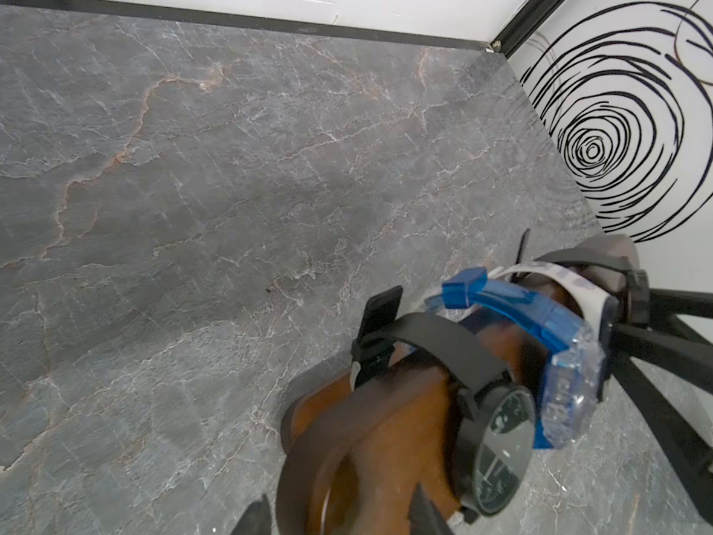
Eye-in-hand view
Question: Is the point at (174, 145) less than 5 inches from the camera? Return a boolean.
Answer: False

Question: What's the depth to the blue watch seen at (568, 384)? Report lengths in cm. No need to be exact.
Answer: 15 centimetres

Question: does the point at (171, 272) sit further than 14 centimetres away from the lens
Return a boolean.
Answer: True

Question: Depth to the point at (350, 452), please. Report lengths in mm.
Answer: 103 millimetres

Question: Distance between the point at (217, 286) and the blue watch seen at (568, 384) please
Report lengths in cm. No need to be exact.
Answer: 21 centimetres

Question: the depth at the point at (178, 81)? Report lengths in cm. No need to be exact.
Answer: 31 centimetres

